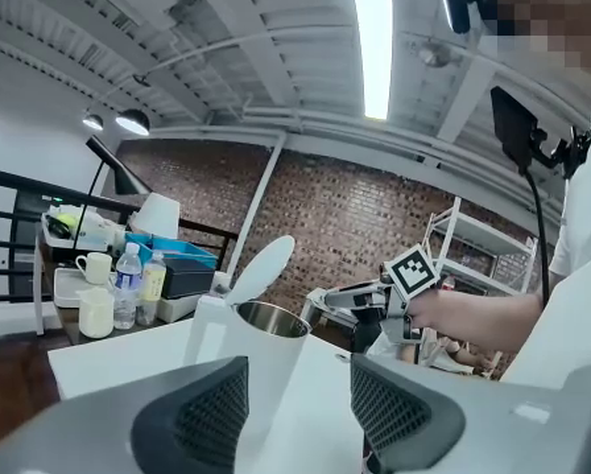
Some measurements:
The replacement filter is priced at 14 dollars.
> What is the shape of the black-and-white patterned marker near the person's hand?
The marker is square.
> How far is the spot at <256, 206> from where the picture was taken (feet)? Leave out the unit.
8.8
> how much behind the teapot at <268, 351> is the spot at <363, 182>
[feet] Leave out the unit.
7.3
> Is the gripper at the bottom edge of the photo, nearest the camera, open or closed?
It is open
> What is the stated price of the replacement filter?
The replacement filter is priced at 14 dollars.
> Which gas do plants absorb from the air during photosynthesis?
Carbon dioxide
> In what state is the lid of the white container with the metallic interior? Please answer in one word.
Open
